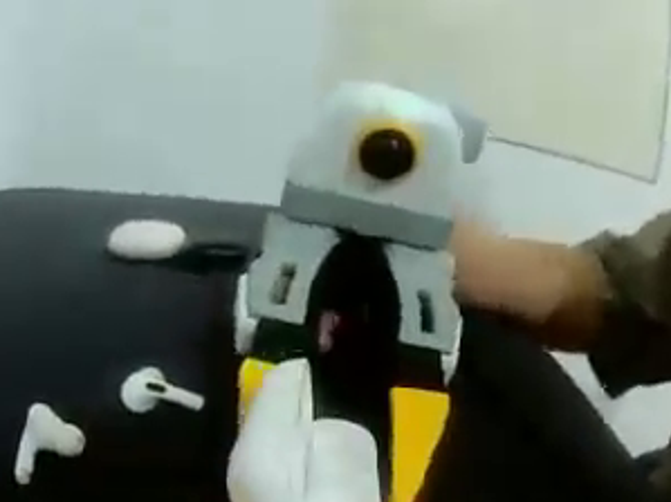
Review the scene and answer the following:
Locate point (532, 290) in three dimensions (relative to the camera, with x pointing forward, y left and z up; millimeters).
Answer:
(326, -144, -27)

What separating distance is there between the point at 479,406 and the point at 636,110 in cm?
68.6

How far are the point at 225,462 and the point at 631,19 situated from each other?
83.2 centimetres

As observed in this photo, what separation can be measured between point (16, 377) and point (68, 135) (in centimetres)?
62.2

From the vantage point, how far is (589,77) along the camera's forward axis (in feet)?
2.086

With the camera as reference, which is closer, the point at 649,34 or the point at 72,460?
the point at 72,460

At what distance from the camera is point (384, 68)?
2.114 feet

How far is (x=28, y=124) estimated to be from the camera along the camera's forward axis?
65.2 centimetres

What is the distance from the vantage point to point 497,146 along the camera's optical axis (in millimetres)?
670

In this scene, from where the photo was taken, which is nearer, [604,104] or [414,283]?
[414,283]

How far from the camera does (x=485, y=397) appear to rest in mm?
213

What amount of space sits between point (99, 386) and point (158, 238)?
0.643 feet

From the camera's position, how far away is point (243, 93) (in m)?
0.652

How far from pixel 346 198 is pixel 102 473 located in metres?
0.142

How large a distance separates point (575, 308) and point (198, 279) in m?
0.281

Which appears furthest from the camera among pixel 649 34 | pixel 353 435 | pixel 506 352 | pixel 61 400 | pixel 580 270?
pixel 649 34

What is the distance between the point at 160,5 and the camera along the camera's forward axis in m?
0.613

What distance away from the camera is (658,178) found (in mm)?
673

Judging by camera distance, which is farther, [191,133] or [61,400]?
[191,133]

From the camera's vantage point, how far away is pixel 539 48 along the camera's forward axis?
2.060 feet

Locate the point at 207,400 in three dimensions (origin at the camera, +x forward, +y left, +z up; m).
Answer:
(0.178, 0.051, -0.059)

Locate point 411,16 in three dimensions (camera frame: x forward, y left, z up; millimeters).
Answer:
(623, -109, 340)

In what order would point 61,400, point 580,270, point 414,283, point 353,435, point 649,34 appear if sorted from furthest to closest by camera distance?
point 649,34, point 580,270, point 414,283, point 61,400, point 353,435
